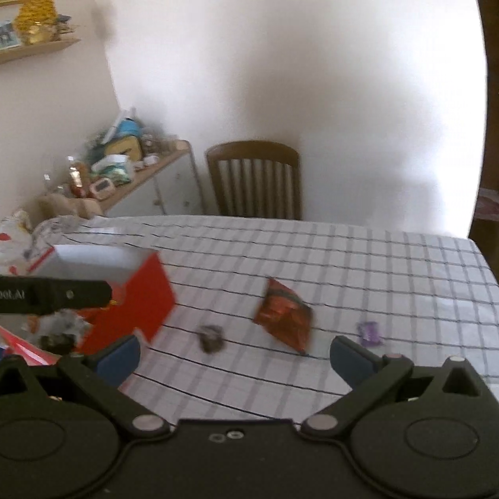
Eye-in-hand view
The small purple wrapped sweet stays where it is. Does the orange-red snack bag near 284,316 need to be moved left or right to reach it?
Right.
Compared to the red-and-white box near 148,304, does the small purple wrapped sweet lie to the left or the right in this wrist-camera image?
Right.
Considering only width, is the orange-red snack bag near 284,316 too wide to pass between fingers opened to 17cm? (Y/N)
N.
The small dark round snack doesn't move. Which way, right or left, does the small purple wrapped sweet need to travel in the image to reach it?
Left.
